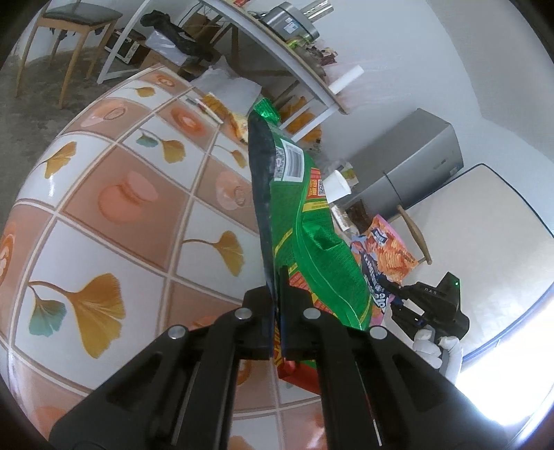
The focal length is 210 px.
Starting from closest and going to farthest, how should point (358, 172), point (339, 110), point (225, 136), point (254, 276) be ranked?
point (254, 276)
point (225, 136)
point (339, 110)
point (358, 172)

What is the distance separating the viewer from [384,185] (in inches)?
70.81

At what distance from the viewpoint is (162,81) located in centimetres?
29.0

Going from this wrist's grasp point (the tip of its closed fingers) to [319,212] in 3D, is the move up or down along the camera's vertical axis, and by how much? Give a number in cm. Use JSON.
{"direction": "up", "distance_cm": 4.1}

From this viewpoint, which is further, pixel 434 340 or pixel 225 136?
pixel 225 136

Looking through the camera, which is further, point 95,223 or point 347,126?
point 347,126

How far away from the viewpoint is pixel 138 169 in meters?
0.165

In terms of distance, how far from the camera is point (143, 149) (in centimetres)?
18.1

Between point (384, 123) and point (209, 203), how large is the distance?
7.948 feet

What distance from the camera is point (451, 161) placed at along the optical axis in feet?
5.129

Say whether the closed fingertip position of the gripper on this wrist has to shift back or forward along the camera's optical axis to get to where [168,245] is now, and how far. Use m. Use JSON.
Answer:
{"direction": "forward", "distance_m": 0.023}

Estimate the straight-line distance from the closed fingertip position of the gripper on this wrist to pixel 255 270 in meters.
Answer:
0.092

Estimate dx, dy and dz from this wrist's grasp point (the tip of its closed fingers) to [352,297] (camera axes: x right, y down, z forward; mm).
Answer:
(56, 23, 15)

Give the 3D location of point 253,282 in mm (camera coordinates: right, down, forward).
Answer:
(-25, 61, 206)

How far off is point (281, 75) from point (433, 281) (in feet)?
6.560

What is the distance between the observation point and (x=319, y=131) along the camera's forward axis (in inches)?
68.90

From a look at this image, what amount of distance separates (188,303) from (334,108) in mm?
935

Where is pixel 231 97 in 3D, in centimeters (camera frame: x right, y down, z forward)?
(-30.5, -80.0, 119.5)

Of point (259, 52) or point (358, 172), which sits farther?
point (358, 172)

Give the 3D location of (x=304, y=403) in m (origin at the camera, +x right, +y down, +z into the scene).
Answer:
(0.025, 0.175, 0.148)

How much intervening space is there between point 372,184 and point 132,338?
2.003m

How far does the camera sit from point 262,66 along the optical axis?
1494 millimetres

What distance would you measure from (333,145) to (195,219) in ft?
7.435

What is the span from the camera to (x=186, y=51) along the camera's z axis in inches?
29.59

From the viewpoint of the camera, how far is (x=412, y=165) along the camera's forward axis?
1.645 meters

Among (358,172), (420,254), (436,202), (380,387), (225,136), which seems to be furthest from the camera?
(358,172)

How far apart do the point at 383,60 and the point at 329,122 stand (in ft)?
3.237
